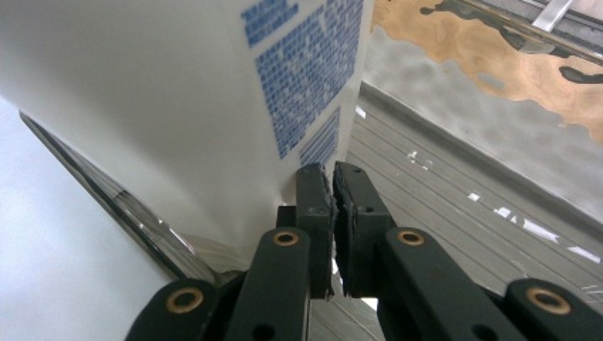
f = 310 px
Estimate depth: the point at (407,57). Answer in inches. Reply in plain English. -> The image puts the point at (407,57) at a depth of 6.8 inches.
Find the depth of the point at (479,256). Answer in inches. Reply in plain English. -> Looking through the camera, the point at (479,256) is about 6.1 inches away.
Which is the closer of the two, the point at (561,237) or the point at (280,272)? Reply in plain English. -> Looking at the point at (561,237) and the point at (280,272), what sits nearer the lens is the point at (280,272).
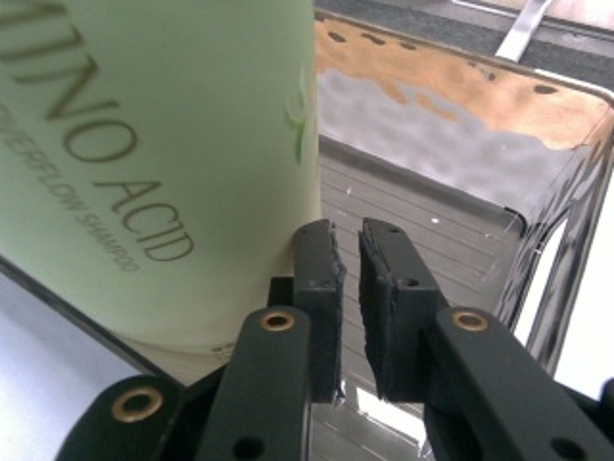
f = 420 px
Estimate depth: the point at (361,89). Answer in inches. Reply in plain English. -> The image puts the point at (361,89) at a depth of 7.8 inches.
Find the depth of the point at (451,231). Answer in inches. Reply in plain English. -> Looking through the camera, the point at (451,231) is about 8.0 inches away.
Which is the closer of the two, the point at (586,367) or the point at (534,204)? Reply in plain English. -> Looking at the point at (586,367) and the point at (534,204), what sits nearer the lens is the point at (586,367).
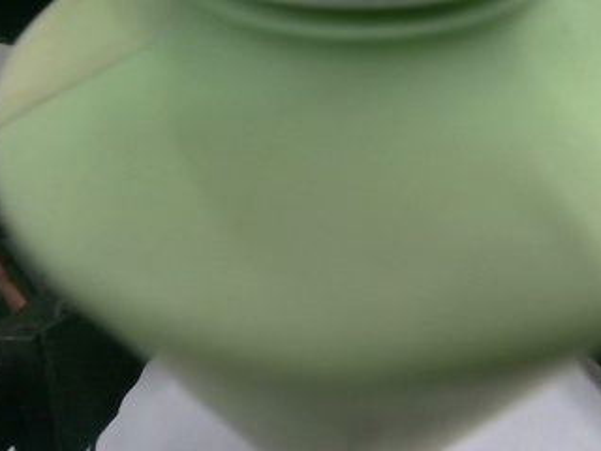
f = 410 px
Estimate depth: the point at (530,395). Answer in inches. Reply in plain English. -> The image puts the point at (530,395) at a depth of 7.3 inches.
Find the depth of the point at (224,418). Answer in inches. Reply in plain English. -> Looking through the camera, the point at (224,418) is about 7.6 inches away.
